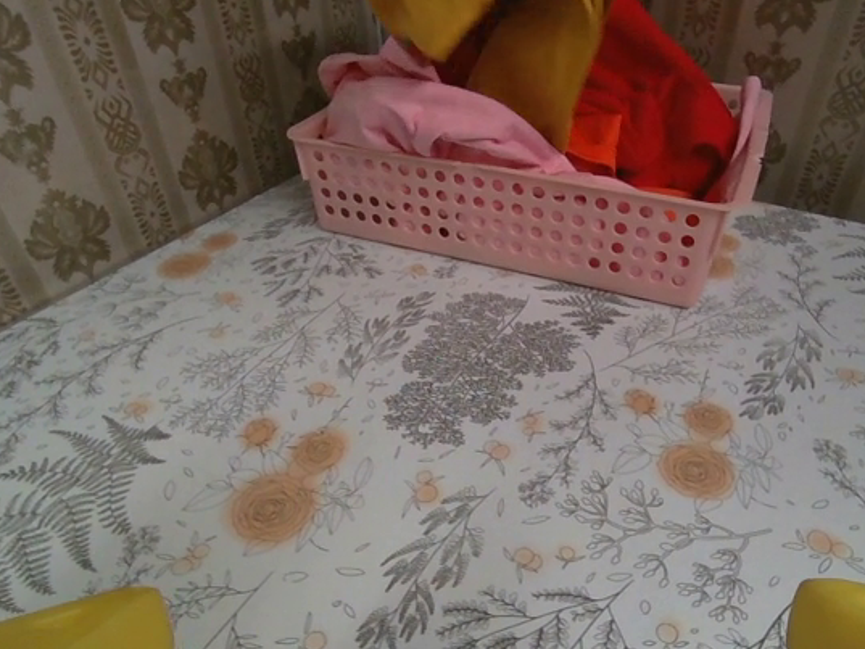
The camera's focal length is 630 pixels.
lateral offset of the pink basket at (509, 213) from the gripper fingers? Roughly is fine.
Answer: From here, 3 centimetres to the right.
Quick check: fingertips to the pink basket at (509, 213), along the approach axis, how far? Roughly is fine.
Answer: 39 centimetres in the pointing direction.
